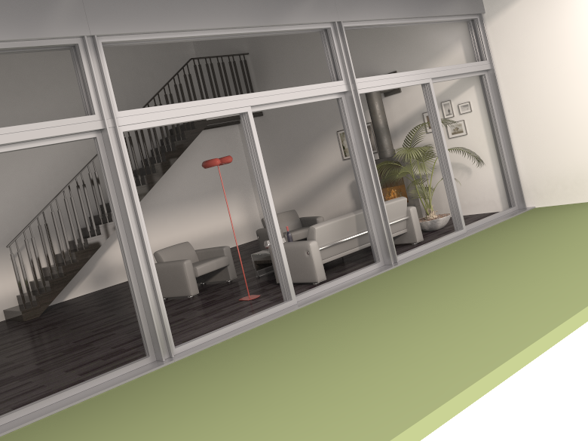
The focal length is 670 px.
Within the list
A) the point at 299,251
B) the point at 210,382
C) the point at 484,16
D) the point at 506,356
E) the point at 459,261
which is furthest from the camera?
the point at 484,16

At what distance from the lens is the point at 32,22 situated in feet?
18.5

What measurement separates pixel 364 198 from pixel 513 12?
3960mm

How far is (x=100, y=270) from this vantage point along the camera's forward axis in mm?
12959

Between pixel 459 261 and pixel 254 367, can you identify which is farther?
pixel 459 261

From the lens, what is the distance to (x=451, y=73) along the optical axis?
948cm

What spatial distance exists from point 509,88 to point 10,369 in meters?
7.85

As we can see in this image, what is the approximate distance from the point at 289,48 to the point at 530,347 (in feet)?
33.3

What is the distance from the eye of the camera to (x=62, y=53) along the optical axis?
13816mm

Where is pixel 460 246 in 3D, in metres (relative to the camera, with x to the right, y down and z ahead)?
(2.11, 0.33, 8.49)

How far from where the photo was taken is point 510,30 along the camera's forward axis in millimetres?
9855

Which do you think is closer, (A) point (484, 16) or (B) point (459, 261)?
(B) point (459, 261)

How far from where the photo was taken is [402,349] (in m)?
4.98

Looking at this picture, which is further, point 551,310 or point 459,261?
point 459,261

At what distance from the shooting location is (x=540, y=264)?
659 cm

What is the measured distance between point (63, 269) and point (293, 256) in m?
5.04

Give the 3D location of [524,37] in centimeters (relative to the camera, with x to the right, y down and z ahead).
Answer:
(339, -269, 973)

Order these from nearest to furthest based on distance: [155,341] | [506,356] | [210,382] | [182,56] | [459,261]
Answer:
[506,356] → [210,382] → [155,341] → [459,261] → [182,56]

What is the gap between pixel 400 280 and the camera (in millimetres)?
7380

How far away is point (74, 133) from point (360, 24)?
13.5 feet

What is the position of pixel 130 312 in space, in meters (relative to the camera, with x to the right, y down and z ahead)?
(-2.31, 1.29, 9.47)

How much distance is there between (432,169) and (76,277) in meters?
6.87

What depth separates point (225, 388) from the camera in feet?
16.6
